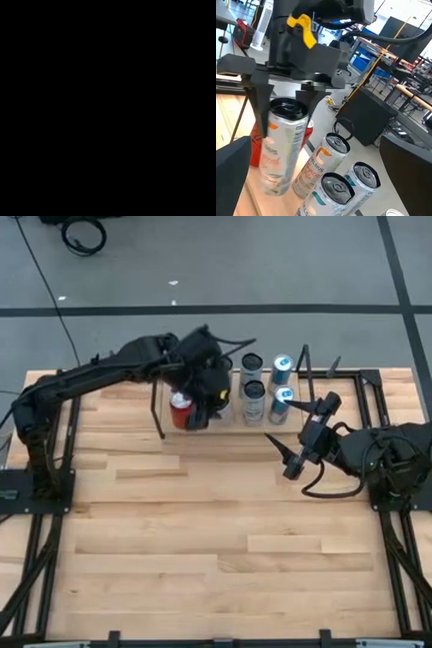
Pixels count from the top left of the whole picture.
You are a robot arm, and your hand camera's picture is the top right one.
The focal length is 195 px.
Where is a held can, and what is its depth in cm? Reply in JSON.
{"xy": [277, 156], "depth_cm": 26.9}
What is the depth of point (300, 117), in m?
0.26
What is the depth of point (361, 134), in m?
2.52
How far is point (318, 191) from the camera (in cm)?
27.6
